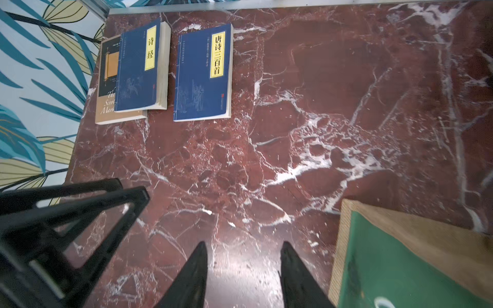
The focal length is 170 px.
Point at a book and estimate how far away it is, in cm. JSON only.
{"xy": [204, 62], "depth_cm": 36.7}
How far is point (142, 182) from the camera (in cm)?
38.8
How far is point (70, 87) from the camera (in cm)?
48.8
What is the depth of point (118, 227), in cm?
13.2
